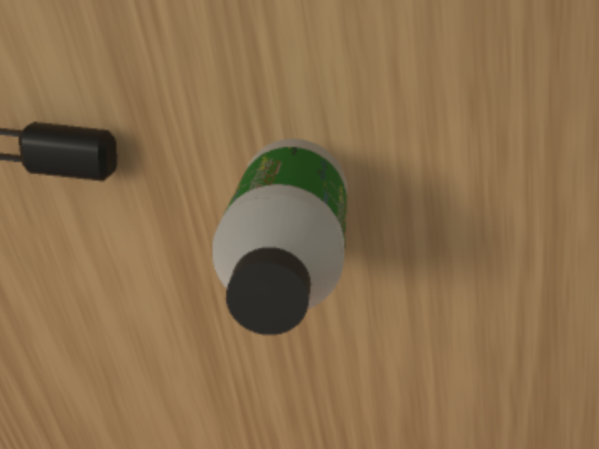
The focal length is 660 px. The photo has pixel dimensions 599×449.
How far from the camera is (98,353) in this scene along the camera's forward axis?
0.396m

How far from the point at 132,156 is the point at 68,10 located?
0.071 m

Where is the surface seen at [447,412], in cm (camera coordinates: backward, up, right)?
(-39.4, -11.6, 9.2)

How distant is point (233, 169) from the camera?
0.346 m

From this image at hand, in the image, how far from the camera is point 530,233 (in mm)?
345

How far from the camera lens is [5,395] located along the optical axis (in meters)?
0.414

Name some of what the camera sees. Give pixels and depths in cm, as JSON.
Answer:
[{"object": "plug", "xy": [63, 151], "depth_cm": 32.7}, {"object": "bottle", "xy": [282, 237], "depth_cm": 25.0}]

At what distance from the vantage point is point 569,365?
374 millimetres

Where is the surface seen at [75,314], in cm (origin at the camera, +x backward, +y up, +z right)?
(-38.7, -5.3, -12.8)

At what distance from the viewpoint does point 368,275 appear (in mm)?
363

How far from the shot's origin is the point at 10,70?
0.337 m

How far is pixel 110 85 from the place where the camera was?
1.100 ft
